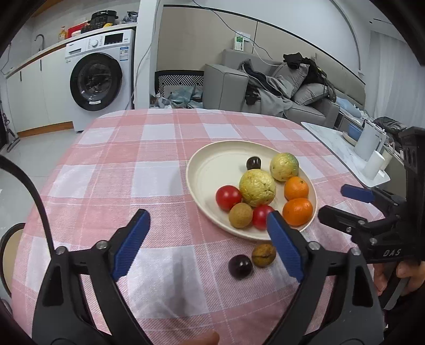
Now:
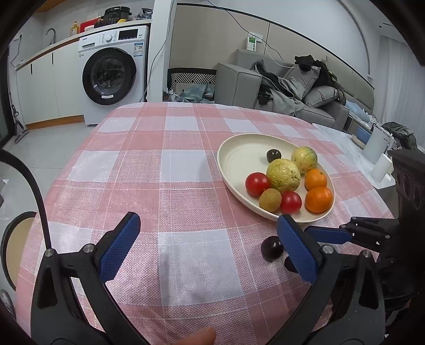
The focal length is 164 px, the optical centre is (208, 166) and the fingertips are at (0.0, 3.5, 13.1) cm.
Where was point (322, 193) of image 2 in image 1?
[300, 206]
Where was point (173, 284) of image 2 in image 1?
[140, 298]
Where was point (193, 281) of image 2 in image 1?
[158, 297]
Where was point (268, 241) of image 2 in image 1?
[235, 260]
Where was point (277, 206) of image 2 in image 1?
[247, 222]
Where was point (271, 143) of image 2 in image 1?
[250, 150]
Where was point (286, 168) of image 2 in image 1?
[258, 181]
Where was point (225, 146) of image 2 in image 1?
[197, 157]
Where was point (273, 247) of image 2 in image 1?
[241, 266]
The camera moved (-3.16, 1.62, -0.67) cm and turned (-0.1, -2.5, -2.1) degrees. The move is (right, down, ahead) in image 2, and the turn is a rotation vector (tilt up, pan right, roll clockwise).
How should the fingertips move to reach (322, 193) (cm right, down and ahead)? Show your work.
Match in image 1: (300, 206)
Lens distortion: large, but it has little effect on this depth
Without the rotation = (300, 206) rotated by (0.1, 2.5, 2.1) degrees = (308, 210)
Shift in y = 210 - 193 = 17 px
Pixels from centre = 210 - 166 = 44 px
Depth = (focal length * move down - pixels from centre * move ahead) / shift = (164 * 1.62 - 44 * (-0.67)) / 17 = (265.68 - (-29.48)) / 17 = 295.16 / 17 = 17.4 cm
Right of the camera ≈ 15.0 cm
Down from the camera ≈ 3.7 cm
From the fingertips = (right, down, depth) - fingertips = (15.0, 3.7, 17.4) - (0.0, 3.5, 13.1) = (15.0, 0.2, 4.3) cm
Is that point where the fingertips would close? no
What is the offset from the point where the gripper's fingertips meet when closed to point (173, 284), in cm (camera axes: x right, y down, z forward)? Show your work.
Match in image 1: (140, 298)
Lens distortion: too large to triangulate
Estimated depth ≈ 11.3 cm
Right of the camera ≈ -3.0 cm
Down from the camera ≈ 10.3 cm
From the fingertips = (right, down, depth) - fingertips = (-3.0, 10.3, 11.3) - (0.0, 3.5, 13.1) = (-3.0, 6.8, -1.8) cm
Is that point where the fingertips would close? no
